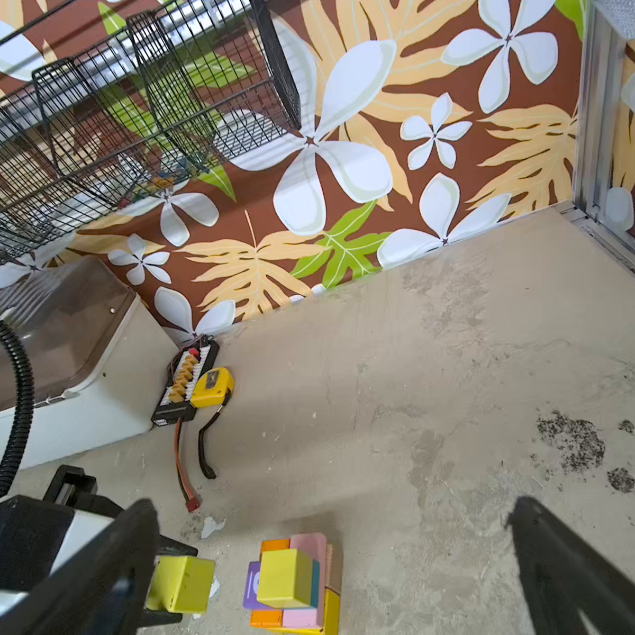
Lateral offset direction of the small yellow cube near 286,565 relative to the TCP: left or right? The answer is left.
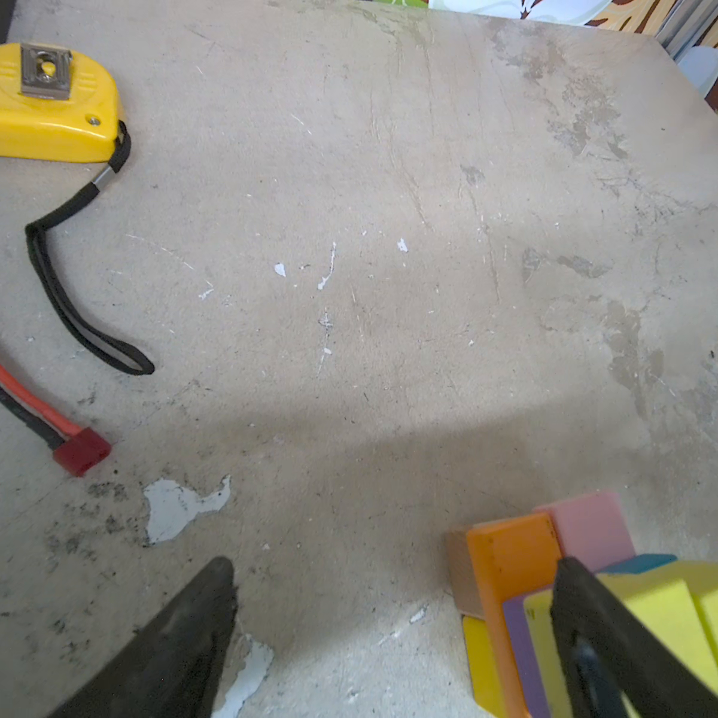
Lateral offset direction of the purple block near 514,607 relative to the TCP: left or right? The answer is right.
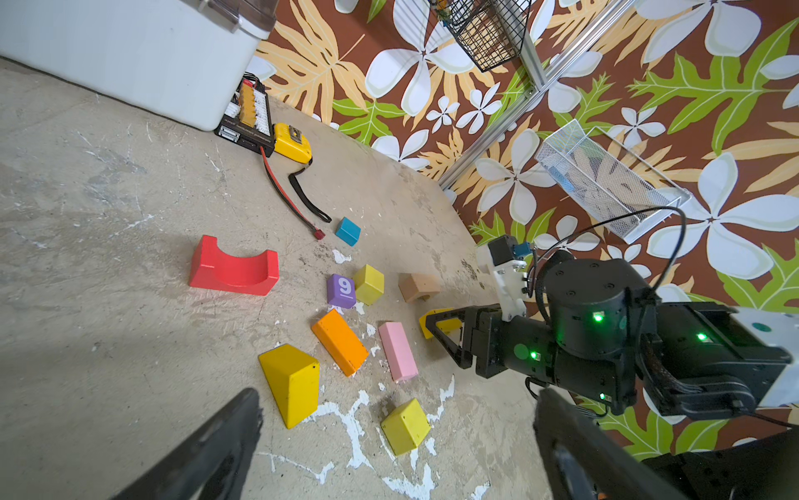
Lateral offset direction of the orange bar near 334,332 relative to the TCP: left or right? The answer is left.
